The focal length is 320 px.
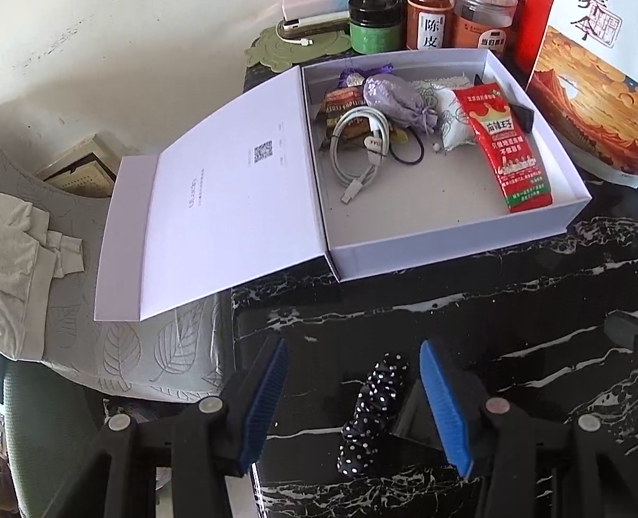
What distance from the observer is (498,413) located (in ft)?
0.214

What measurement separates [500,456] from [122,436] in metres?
0.088

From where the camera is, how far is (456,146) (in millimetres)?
325

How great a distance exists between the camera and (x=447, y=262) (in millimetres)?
290

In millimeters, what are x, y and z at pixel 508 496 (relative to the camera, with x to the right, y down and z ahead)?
(34, 46, 41)

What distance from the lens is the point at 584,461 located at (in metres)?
0.042

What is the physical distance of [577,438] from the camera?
4.9cm

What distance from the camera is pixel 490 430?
0.062 m

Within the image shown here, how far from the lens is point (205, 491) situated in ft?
0.157

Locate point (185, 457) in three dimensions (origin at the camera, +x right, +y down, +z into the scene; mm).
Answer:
(-31, 43, 56)

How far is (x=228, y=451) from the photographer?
0.206 feet

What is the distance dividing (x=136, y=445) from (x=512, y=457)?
87 millimetres
